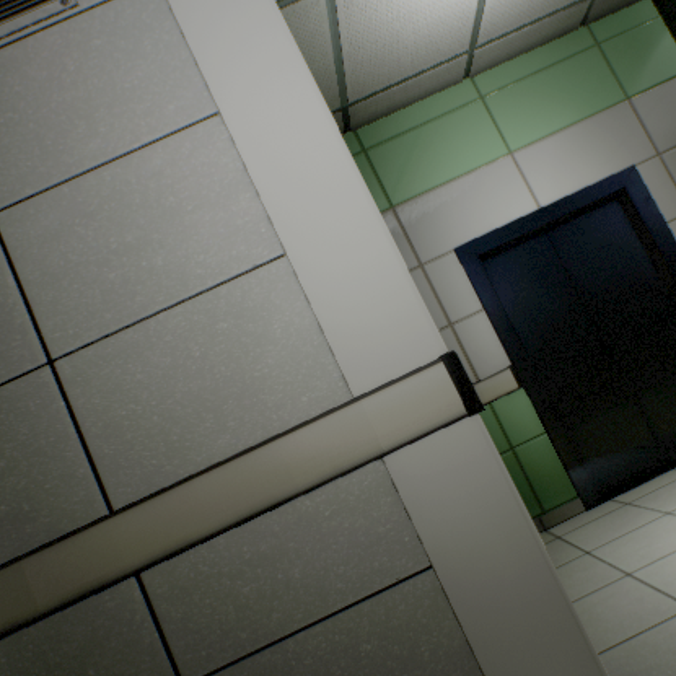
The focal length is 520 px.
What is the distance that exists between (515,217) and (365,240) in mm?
2780

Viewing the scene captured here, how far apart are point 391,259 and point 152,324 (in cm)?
71

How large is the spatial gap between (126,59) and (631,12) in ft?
13.7

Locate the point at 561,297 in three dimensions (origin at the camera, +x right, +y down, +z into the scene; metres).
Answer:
(1.71, -0.30, 3.87)

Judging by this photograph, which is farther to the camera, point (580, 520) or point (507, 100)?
point (507, 100)

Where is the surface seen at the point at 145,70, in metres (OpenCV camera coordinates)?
(-0.57, -0.79, 1.74)

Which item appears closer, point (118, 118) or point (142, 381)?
point (142, 381)

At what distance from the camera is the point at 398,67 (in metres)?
3.75

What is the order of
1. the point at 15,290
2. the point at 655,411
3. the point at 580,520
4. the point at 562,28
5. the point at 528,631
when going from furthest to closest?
the point at 562,28
the point at 655,411
the point at 580,520
the point at 15,290
the point at 528,631

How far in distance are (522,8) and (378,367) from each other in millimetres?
3437

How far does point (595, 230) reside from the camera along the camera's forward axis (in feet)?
13.0

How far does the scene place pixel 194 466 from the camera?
1468 millimetres

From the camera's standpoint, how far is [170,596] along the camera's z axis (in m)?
1.40

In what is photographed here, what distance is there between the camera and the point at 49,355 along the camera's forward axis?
158cm

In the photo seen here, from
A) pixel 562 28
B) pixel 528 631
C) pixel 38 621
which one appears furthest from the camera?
pixel 562 28

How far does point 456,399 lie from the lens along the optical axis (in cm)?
139

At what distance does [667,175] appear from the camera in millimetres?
3881

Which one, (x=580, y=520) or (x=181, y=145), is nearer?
(x=181, y=145)

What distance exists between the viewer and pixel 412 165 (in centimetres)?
410

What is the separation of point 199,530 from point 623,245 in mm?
3804

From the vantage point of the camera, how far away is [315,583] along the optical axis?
53.7 inches

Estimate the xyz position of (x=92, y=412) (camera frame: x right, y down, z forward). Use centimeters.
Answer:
(-69, 22, 153)

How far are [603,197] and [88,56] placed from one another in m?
3.47
